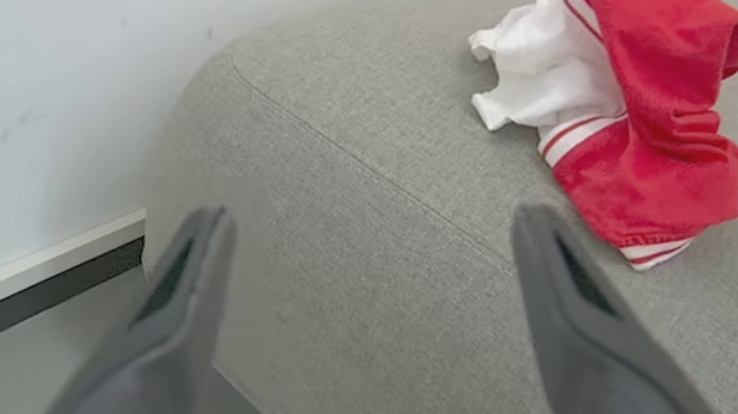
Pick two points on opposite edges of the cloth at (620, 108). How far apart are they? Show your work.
Actual size ≈ 13.0 cm
Opposite edges: (555, 175), (724, 3)
Apparent size = √((724 − 555)² + (175 − 3)²) = 241 px
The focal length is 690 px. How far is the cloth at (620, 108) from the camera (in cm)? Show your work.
Depth = focal length × actual size / apparent size = 690 × 13.0 / 241 = 37.2 cm
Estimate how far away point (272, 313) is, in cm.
45.3
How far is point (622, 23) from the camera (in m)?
0.375
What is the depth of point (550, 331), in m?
0.087
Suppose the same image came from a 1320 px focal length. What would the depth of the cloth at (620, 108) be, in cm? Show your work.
Depth = focal length × actual size / apparent size = 1320 × 13.0 / 241 = 71.2 cm
